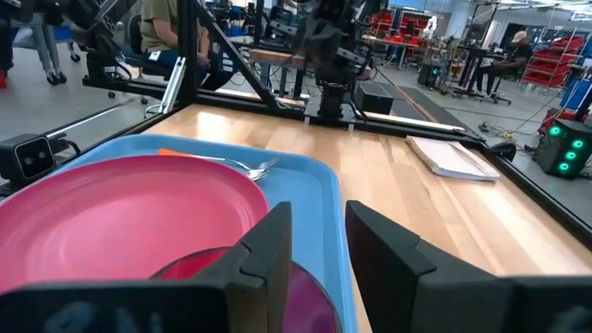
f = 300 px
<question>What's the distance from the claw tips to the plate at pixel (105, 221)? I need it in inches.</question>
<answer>11.5in</answer>
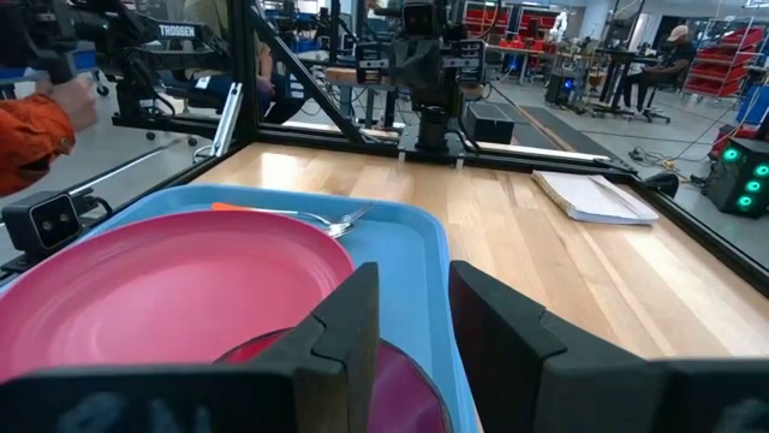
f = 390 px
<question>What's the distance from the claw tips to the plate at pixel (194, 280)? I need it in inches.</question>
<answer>11.5in</answer>
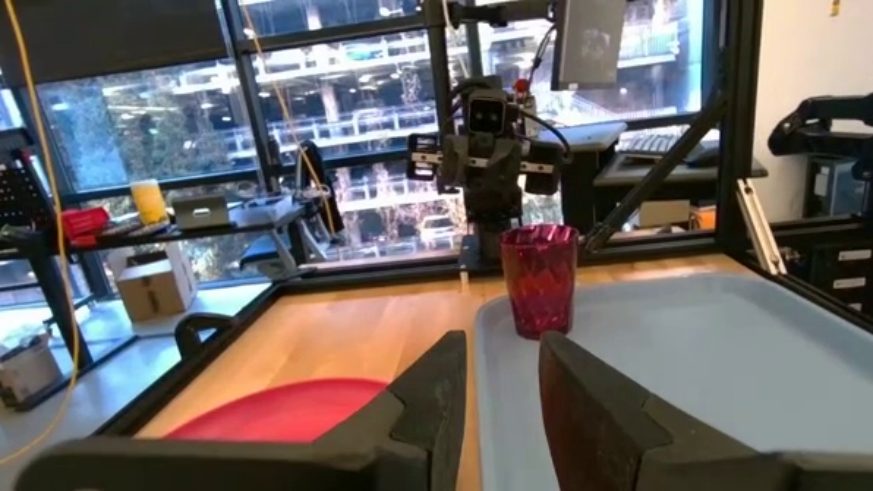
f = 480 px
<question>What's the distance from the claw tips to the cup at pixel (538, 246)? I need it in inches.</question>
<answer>16.0in</answer>
